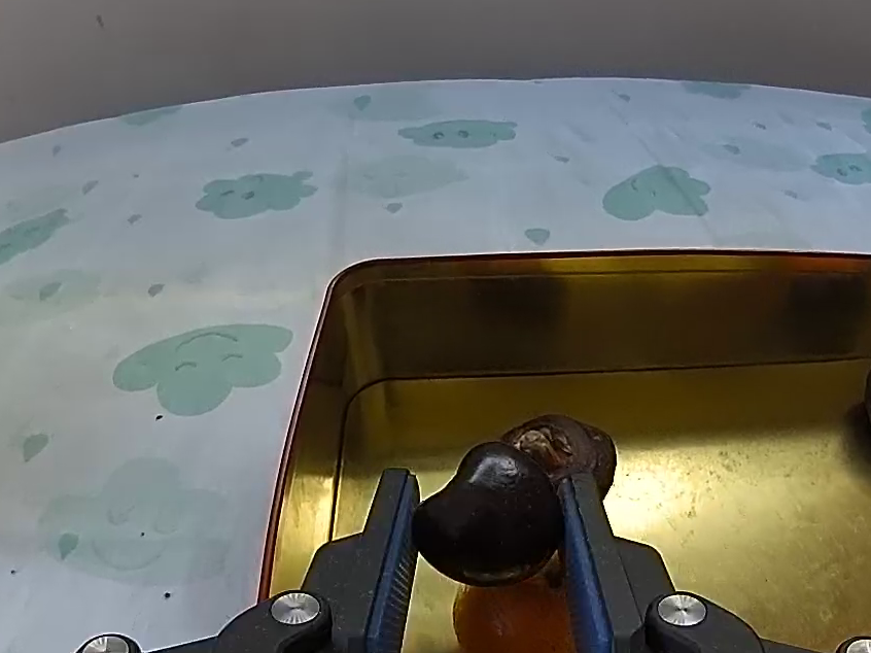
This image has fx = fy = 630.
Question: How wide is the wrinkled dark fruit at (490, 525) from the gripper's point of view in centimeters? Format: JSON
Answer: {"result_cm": 2.6}

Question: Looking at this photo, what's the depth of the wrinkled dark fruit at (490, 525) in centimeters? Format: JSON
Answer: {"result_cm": 10.6}

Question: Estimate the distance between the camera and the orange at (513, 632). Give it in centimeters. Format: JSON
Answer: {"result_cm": 11.6}

